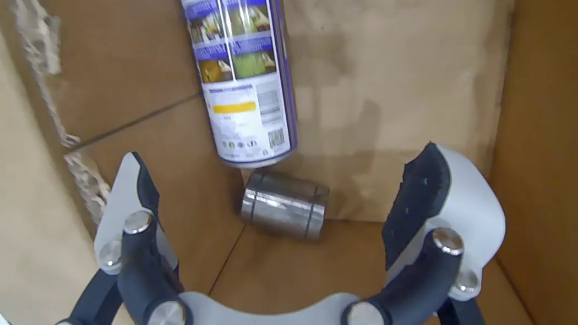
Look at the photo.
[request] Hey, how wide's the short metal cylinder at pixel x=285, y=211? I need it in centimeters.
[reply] Just about 4.8cm.
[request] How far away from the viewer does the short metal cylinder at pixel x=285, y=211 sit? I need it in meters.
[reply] Approximately 0.213m.
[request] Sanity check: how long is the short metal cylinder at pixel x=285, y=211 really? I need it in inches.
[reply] That's around 2.7in.
